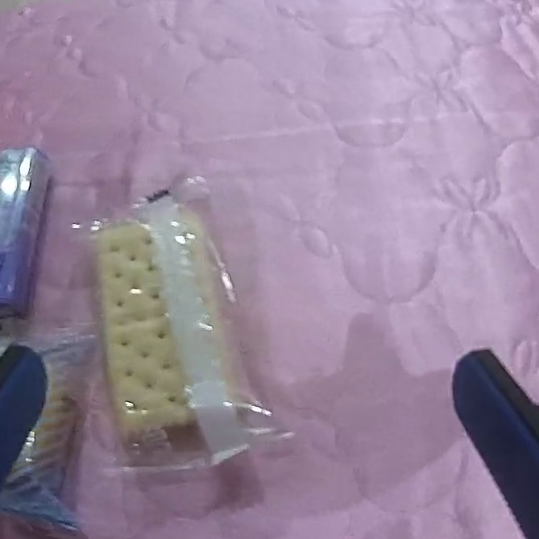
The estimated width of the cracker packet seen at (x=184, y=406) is 4.6 centimeters.
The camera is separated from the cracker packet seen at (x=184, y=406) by 14.9 centimeters.
